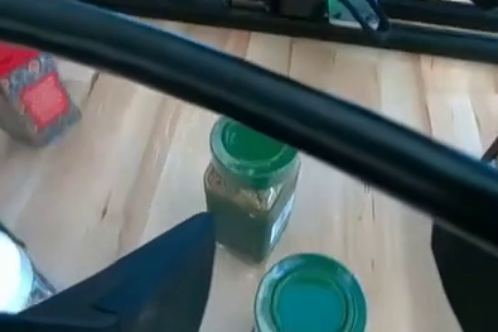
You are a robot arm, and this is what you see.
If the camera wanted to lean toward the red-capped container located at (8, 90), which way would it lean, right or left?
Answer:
Left.
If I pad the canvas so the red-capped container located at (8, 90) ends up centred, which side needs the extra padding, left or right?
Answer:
Left.
